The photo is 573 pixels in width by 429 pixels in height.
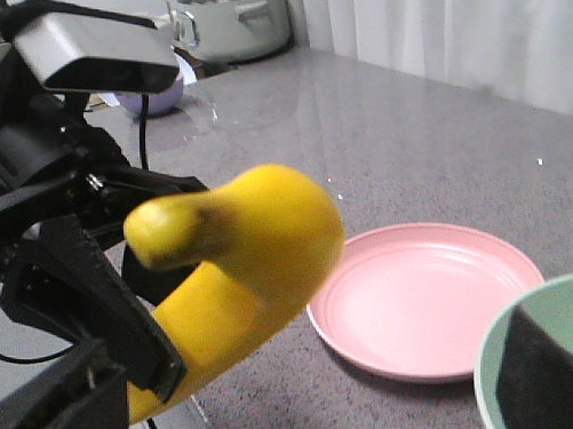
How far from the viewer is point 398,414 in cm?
39.8

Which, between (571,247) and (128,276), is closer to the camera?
(128,276)

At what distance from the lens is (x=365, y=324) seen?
1.567ft

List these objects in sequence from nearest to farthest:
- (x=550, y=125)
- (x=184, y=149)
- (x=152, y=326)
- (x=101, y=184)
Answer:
(x=152, y=326) < (x=101, y=184) < (x=550, y=125) < (x=184, y=149)

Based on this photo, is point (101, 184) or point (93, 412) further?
point (101, 184)

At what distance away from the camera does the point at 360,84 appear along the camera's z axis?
3.437 feet

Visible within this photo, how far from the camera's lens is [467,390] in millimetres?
408

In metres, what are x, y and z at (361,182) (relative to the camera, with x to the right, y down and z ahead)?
(0.096, -0.041, 0.713)

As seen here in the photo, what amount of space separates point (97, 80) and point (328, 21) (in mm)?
1074

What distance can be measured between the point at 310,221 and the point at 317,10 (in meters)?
1.17

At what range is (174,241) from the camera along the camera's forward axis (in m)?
0.13

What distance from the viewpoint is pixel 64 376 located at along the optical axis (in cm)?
9.5

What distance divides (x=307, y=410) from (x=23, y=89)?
28.9cm

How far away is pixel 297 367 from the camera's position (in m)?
0.45

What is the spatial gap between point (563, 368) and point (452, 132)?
0.76 metres

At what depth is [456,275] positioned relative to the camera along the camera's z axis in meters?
0.52

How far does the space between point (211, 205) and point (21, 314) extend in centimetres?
13.4

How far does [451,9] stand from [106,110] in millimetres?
661

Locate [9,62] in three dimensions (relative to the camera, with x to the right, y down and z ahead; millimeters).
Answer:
(-112, -62, 234)

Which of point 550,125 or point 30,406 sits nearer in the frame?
point 30,406

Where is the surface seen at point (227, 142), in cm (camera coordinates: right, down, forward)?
(-9.4, -11.4, 89.4)

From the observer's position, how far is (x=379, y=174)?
726 mm

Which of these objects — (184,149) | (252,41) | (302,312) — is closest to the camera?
(302,312)
